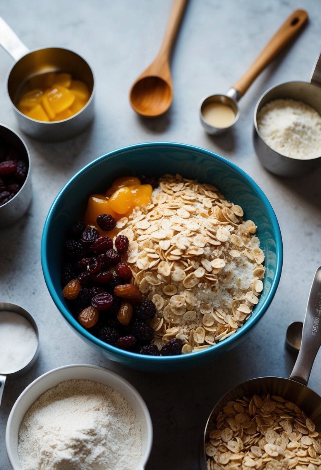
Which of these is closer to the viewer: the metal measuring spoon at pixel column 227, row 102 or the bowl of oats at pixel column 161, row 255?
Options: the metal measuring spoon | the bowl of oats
the bowl of oats
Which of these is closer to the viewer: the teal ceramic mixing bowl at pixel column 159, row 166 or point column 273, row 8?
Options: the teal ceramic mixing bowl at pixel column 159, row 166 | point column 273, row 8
the teal ceramic mixing bowl at pixel column 159, row 166
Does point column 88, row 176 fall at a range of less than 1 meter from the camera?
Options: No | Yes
Yes
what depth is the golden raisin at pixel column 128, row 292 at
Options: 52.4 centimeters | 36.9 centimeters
52.4 centimeters
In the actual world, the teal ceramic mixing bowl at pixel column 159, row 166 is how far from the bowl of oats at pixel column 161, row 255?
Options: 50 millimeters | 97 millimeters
97 millimeters
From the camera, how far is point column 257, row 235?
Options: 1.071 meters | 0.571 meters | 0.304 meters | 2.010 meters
0.571 meters
